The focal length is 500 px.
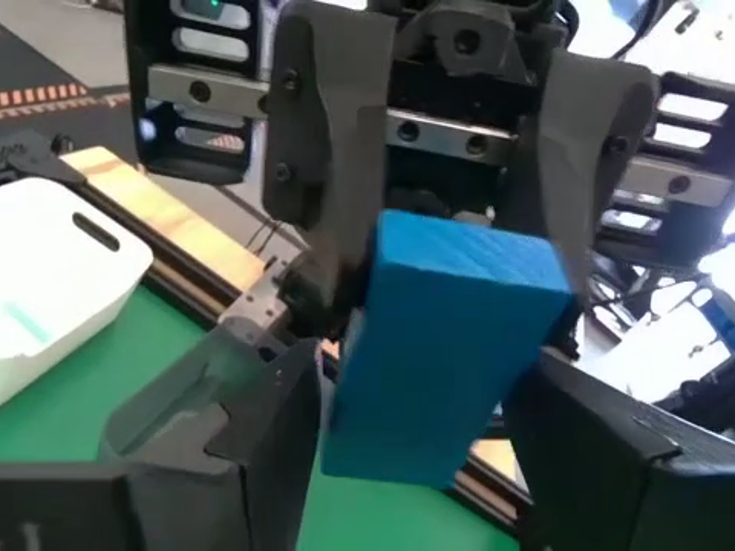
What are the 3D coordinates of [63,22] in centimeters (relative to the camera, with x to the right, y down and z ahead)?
(-172.6, -143.9, 277.8)

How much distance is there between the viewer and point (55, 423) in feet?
1.288

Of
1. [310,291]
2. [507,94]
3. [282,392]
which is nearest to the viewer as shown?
[282,392]

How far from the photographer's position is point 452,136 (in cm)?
14.6

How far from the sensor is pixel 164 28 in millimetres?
138

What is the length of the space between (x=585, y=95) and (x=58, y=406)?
0.444 meters

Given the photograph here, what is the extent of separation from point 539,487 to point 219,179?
0.439 ft

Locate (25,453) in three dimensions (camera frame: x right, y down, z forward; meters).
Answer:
(-0.257, 0.134, 0.364)

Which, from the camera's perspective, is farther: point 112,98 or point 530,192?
point 112,98

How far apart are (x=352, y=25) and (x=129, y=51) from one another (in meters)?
0.065

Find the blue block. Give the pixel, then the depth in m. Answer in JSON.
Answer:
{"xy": [441, 345], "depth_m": 0.085}

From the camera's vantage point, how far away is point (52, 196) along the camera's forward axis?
46.8 centimetres

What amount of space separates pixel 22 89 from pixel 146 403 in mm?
2338

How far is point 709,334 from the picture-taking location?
357.3 centimetres

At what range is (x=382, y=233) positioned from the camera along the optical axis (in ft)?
0.264

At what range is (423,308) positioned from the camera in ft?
0.262

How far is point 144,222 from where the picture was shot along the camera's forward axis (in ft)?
1.989

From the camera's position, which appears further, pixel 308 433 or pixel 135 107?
pixel 135 107
